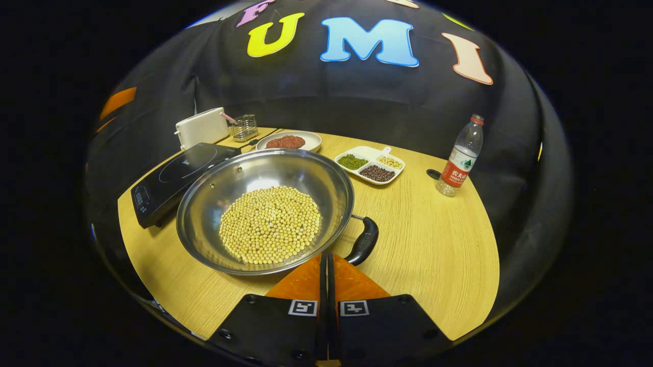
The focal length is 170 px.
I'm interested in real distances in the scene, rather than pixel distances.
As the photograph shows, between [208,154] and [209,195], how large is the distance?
7.67 inches

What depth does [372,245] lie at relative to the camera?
0.154m

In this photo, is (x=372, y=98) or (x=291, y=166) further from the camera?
(x=372, y=98)

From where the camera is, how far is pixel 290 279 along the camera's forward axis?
96 millimetres

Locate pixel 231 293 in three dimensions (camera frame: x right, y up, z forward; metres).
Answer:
(-0.129, -0.160, 0.145)

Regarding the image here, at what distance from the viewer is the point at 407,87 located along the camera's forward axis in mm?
415

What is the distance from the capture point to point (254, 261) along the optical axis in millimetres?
187

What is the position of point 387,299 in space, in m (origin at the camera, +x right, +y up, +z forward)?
(0.032, -0.068, 0.063)

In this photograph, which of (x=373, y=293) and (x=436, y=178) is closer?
(x=373, y=293)

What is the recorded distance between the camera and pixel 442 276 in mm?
167

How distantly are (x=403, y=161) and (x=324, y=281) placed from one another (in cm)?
42.8

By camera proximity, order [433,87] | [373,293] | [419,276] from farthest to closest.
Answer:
[433,87] > [419,276] > [373,293]

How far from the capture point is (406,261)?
7.88 inches

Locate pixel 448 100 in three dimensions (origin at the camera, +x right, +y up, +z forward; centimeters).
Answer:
(41.5, 34.1, 37.5)

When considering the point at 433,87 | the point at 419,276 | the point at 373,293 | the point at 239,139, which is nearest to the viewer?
the point at 373,293

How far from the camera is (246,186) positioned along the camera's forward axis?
11.98 inches

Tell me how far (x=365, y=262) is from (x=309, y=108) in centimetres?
63.8

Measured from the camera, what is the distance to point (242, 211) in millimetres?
260

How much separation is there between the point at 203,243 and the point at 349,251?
0.219m

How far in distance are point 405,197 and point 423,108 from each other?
1.278ft

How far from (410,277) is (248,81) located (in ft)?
3.293

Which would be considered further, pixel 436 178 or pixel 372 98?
pixel 372 98

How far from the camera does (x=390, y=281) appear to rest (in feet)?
0.580
